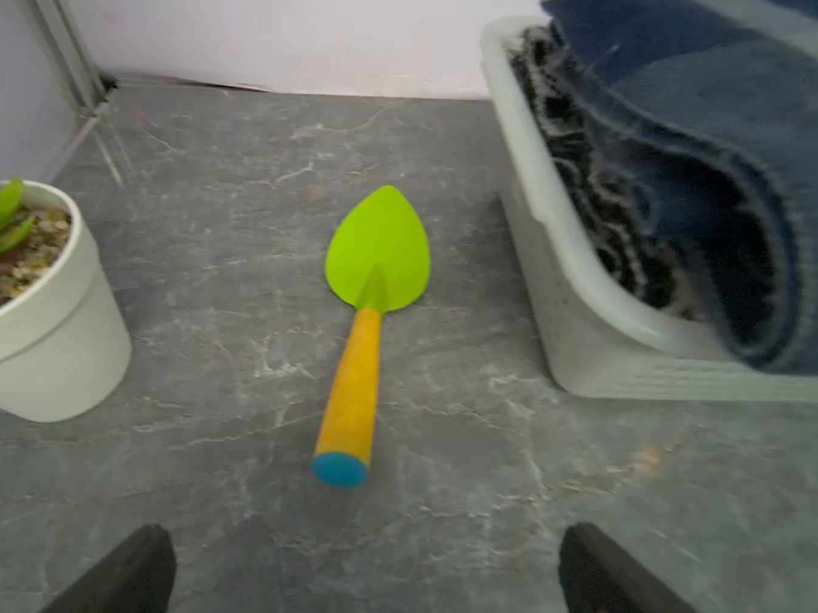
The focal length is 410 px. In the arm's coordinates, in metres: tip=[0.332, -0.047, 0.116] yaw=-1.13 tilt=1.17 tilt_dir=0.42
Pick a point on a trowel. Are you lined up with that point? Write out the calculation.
Trowel: at (368, 335)
Going straight down, the gripper lands at: (350, 605)
Offset right in the image ≈ 0.009 m
Offset up in the image ≈ 0.118 m
Image right, in the arm's axes = (cos(yaw), sin(yaw)) = (cos(-1.13), sin(-1.13)) = (0.427, -0.904)
Image up, in the arm's axes = (-sin(yaw), cos(yaw)) = (0.904, 0.427)
Move = offset right × image right + offset up × image up = 0.009 × (0.427, -0.904) + 0.118 × (0.904, 0.427) = (0.111, 0.042) m
New position = tip + move = (0.332, -0.047) + (0.111, 0.042) = (0.443, -0.005) m
Length of the move = √(0.111² + 0.042²) = 0.119 m
Lined up (within 0.02 m)? 0.119 ≥ 0.02, so no
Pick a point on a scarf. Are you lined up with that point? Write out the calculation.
Scarf: at (780, 146)
Going straight down, the gripper lands at: (350, 605)
Offset right in the image ≈ 0.107 m
Offset up in the image ≈ 0.075 m
Image right, in the arm's axes = (cos(yaw), sin(yaw)) = (cos(-1.13), sin(-1.13)) = (0.427, -0.904)
Image up, in the arm's axes = (-sin(yaw), cos(yaw)) = (0.904, 0.427)
Move = offset right × image right + offset up × image up = 0.107 × (0.427, -0.904) + 0.075 × (0.904, 0.427) = (0.113, -0.065) m
New position = tip + move = (0.332, -0.047) + (0.113, -0.065) = (0.445, -0.112) m
Length of the move = √(0.113² + (-0.065)²) = 0.130 m
Lined up (within 0.02 m)? 0.130 ≥ 0.02, so no
